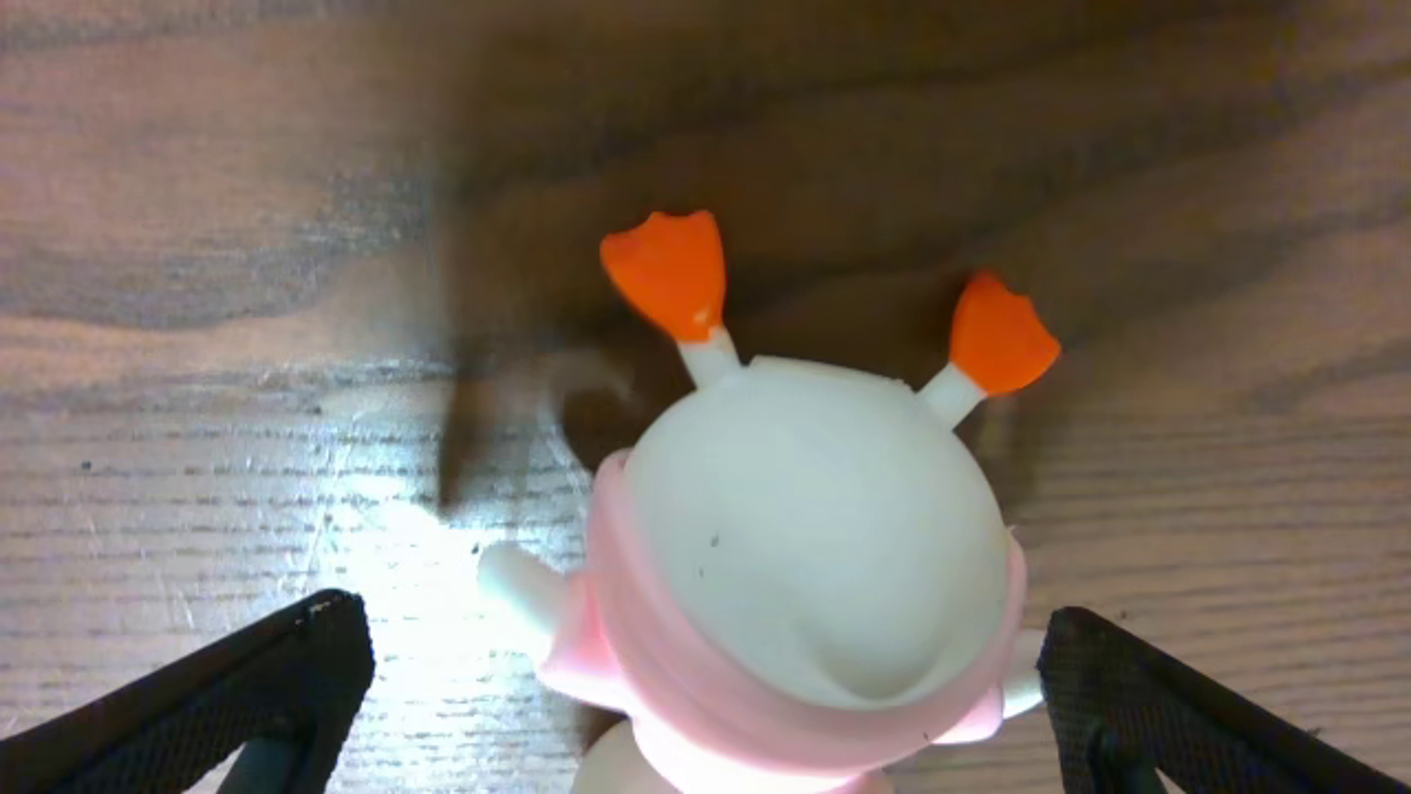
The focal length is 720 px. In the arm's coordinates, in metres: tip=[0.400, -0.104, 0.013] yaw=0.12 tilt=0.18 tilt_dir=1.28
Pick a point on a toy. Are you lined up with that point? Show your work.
Toy: at (781, 616)
Going straight down, the gripper lands at: (697, 656)
Offset right in the picture ≈ 0.007 m
Offset up in the picture ≈ 0.017 m
Picture right, in the arm's axes = (cos(yaw), sin(yaw)) = (cos(0.12), sin(0.12)) = (0.993, 0.120)
Picture up, in the arm's axes = (-sin(yaw), cos(yaw)) = (-0.120, 0.993)
Move = offset right · picture right + offset up · picture up = 0.007 · (0.993, 0.120) + 0.017 · (-0.120, 0.993) = (0.005, 0.018) m
New position = tip + move = (0.400, -0.104) + (0.005, 0.018) = (0.405, -0.086) m
Length of the move = √(0.005² + 0.018²) = 0.019 m
Lined up (within 0.02 m)? 0.019 < 0.02, so yes
